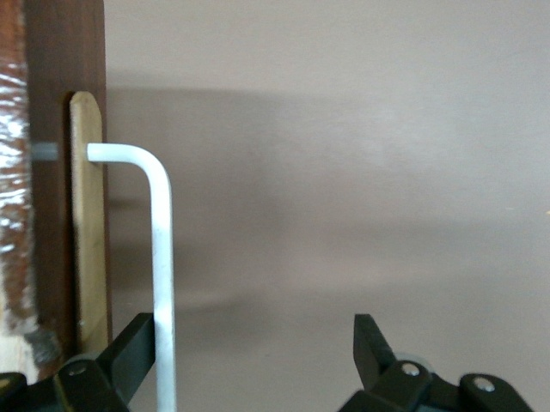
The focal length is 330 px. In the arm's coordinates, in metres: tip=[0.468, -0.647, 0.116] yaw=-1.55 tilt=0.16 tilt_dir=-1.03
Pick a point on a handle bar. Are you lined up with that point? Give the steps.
Handle bar: pixel (161, 275)
Spot straight below the gripper: (245, 280)
Error right in the image ≈ -0.039 m
Error up in the image ≈ 0.037 m
Image right, in the arm's axes = (cos(yaw), sin(yaw)) = (cos(-1.55), sin(-1.55)) = (0.021, -1.000)
Image up, in the arm's axes = (-sin(yaw), cos(yaw)) = (1.000, 0.021)
Move = error right · image right + error up · image up = -0.039 · (0.021, -1.000) + 0.037 · (1.000, 0.021) = (0.036, 0.040) m
New position = tip + move = (0.468, -0.647) + (0.036, 0.040) = (0.504, -0.607) m
Length of the move = √(0.036² + 0.040²) = 0.054 m
Lined up (within 0.02 m)? 0.054 ≥ 0.02, so no
